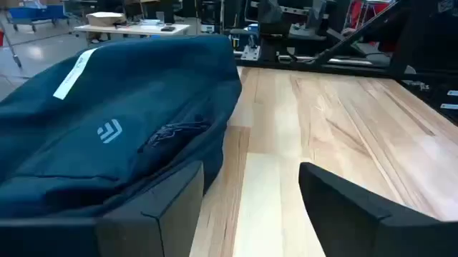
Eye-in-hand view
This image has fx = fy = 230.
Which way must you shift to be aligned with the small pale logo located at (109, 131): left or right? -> left
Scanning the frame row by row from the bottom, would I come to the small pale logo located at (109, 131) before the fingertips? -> no
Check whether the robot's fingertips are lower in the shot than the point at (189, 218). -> no
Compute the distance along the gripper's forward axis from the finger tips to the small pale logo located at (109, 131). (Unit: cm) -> 14.0
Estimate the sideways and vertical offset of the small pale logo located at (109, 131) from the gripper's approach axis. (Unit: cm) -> 14.3 left, then 3.2 down
